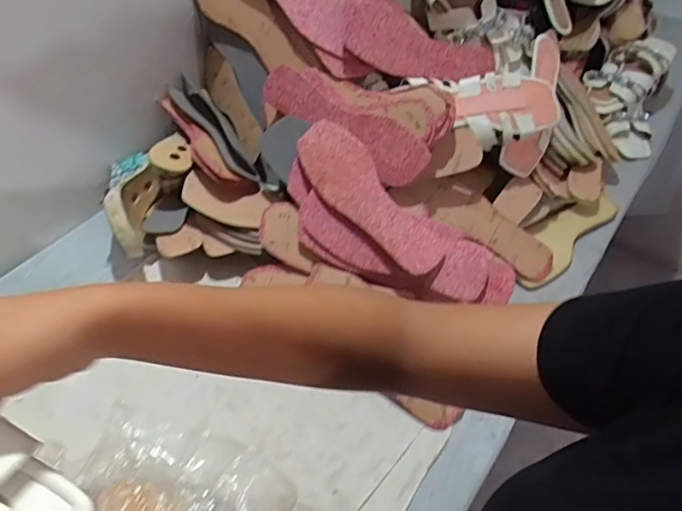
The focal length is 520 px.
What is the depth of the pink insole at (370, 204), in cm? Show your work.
Opposite edges: (308, 130), (427, 274)
Actual span ≈ 23.7 cm
Span in pixels = √((427 - 308)² + (274 - 130)²) = 187 px
Distance from the camera = focal length × actual span / span in pixels = 520 × 23.7 / 187 = 65.9 cm
